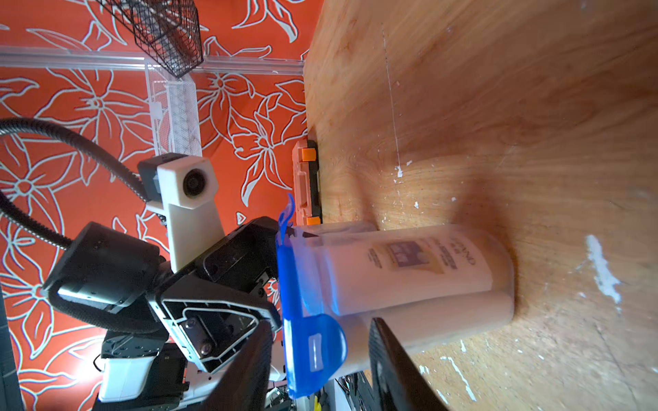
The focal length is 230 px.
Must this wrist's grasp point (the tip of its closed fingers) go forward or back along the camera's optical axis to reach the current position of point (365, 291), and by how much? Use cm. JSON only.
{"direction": "forward", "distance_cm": 2.3}

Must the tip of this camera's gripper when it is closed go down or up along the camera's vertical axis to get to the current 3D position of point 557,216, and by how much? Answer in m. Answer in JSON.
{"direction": "up", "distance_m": 0.043}

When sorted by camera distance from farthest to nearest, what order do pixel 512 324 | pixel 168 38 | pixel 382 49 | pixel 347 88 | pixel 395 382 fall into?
pixel 168 38 → pixel 347 88 → pixel 382 49 → pixel 512 324 → pixel 395 382

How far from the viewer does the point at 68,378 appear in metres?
0.72

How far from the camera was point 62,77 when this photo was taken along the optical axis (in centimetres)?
67.1

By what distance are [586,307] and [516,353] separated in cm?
5.7

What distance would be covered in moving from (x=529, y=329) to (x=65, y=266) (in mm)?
335

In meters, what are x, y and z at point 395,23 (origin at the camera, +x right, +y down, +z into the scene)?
(0.082, -0.183, 0.254)

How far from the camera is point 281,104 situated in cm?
82.7

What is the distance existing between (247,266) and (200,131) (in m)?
0.72

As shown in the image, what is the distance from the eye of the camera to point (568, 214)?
0.387 feet

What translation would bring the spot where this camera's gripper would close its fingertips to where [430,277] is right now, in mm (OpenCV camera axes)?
(61, -10, 36)

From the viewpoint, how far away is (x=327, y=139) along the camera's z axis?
1.863 feet

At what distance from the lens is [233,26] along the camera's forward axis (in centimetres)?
61.6

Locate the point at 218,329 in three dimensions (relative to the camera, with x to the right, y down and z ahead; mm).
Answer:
(-76, 89, 170)

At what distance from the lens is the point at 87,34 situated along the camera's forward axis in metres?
0.59

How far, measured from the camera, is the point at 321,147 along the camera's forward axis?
24.91 inches

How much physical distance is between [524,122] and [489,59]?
0.05 meters

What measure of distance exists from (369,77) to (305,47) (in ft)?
1.67

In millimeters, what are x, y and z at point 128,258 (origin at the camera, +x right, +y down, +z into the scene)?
(-177, 50, 211)

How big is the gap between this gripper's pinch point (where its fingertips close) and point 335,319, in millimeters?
19

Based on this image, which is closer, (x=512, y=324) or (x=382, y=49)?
(x=512, y=324)

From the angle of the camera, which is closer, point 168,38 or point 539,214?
point 539,214

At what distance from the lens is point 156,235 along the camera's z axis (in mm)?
756

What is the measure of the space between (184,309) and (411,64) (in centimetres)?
28.1

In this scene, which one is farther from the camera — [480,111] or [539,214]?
[480,111]

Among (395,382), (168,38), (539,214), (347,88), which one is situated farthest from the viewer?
(168,38)
